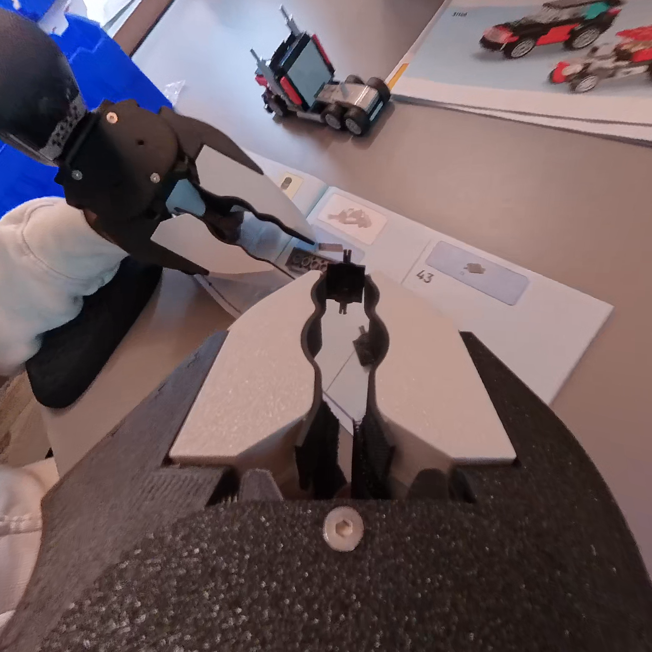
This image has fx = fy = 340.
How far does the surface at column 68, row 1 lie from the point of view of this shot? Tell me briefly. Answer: The surface at column 68, row 1 has a depth from the camera of 0.962 m.
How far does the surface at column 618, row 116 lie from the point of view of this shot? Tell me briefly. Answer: The surface at column 618, row 116 has a depth from the camera of 0.156 m.
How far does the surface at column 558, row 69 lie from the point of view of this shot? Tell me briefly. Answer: The surface at column 558, row 69 has a depth from the camera of 0.180 m.
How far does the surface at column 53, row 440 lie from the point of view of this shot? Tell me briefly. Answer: The surface at column 53, row 440 has a depth from the camera of 0.340 m.
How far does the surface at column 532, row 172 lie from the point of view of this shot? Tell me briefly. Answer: The surface at column 532, row 172 has a depth from the camera of 0.175 m.
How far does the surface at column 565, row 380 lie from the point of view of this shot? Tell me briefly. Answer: The surface at column 565, row 380 has a depth from the camera of 0.145 m.
